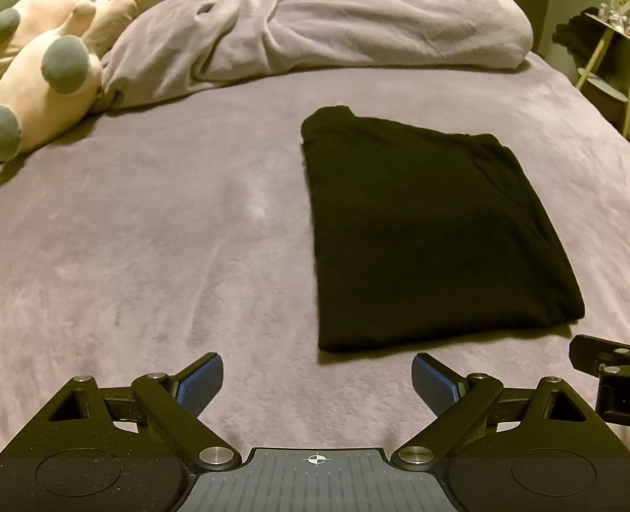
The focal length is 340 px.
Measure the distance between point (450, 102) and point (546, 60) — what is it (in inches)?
88.05

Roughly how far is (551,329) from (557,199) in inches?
7.46

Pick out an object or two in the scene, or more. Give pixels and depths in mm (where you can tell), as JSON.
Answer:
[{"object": "plush toy", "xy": [39, 86]}, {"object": "bunched duvet", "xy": [315, 27], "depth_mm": 534}]

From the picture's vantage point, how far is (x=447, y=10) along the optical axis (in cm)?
50.1

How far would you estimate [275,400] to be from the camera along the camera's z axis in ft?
0.679

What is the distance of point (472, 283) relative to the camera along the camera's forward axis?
23.1 cm

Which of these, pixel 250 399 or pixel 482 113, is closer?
pixel 250 399

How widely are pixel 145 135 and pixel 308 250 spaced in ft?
1.180

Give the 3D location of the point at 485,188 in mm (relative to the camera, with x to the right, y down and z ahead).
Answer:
(159, -65, 284)

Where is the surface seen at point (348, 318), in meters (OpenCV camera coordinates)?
(0.022, 0.041, 0.221)

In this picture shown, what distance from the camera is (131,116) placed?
20.08 inches

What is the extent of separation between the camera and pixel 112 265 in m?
0.293

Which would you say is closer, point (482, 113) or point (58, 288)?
point (58, 288)

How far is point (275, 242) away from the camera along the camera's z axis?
0.292 metres

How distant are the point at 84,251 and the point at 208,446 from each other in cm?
34.1

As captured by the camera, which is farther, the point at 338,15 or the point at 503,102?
the point at 338,15

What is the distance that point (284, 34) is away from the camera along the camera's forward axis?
52.3 cm

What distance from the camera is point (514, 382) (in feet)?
0.661
